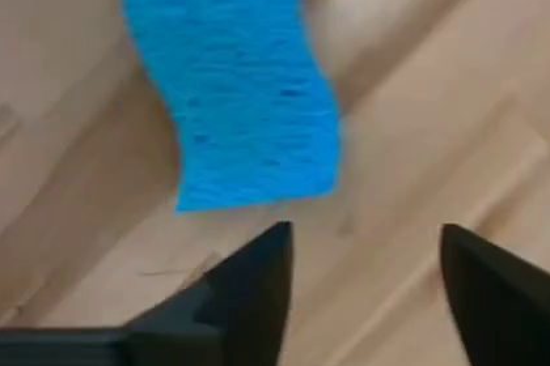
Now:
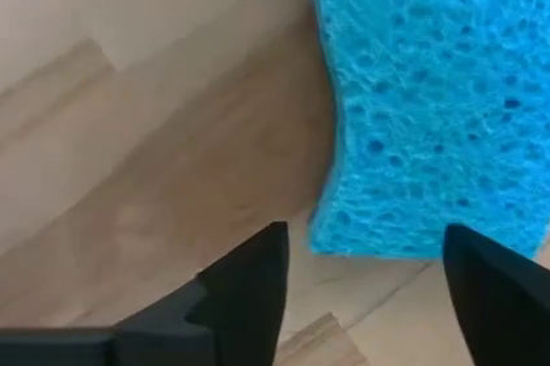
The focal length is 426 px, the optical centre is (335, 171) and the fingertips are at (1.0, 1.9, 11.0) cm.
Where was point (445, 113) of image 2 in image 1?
[242, 108]
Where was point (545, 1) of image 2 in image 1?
[292, 25]
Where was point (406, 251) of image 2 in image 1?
[239, 201]
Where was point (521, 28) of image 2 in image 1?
[280, 44]
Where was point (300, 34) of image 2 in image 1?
[139, 78]
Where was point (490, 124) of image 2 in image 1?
[275, 109]
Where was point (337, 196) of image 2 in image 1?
[186, 175]
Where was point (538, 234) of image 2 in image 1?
[332, 173]
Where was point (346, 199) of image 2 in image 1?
[190, 175]
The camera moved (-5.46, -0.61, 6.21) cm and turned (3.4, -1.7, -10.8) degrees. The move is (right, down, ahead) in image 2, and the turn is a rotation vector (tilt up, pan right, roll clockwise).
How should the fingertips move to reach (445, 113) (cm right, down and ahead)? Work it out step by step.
In image 1: (242, 108)
Lens distortion: small
Corrected for the turn = (242, 108) rotated by (-3.4, 1.7, 10.8) degrees = (267, 119)
Disparity in x = 267 − 445 = -178 px
Pixels from centre = 267 − 335 = -68 px
Depth = (focal length × move right − pixels from centre × move ahead) ÷ disparity = (426 × (-5.46) − (-68) × 6.21) ÷ (-178) = (-2325.96 − (-422.28)) ÷ (-178) = -1903.68 ÷ (-178) = 10.7 cm
Right of the camera = (x − centre x) × depth ÷ focal length = (445 − 335) × 10.7 ÷ 426 = 2.8 cm
Down from the camera = (y − centre y) × depth ÷ focal length = (113 − 171) × 10.7 ÷ 426 = -1.5 cm
From the fingertips = (right, down, depth) − fingertips = (2.8, -1.5, 10.7) − (1.0, 1.9, 11.0) = (1.8, -3.4, -0.3) cm
Is that point where the fingertips would close? no
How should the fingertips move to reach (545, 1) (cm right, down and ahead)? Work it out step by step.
In image 1: (292, 25)
Lens distortion: small
Corrected for the turn = (292, 25) rotated by (-3.4, 1.7, 10.8) degrees = (331, 49)
Disparity in x = 331 − 545 = -214 px
Pixels from centre = 331 − 335 = -4 px
Depth = (focal length × move right − pixels from centre × move ahead) ÷ disparity = (426 × (-5.46) − (-4) × 6.21) ÷ (-214) = (-2325.96 − (-24.84)) ÷ (-214) = -2301.12 ÷ (-214) = 10.8 cm
Right of the camera = (x − centre x) × depth ÷ focal length = (545 − 335) × 10.8 ÷ 426 = 5.3 cm
Down from the camera = (y − centre y) × depth ÷ focal length = (1 − 171) × 10.8 ÷ 426 = -4.3 cm
From the fingertips = (right, down, depth) − fingertips = (5.3, -4.3, 10.8) − (1.0, 1.9, 11.0) = (4.3, -6.2, -0.2) cm
Is that point where the fingertips would close? no
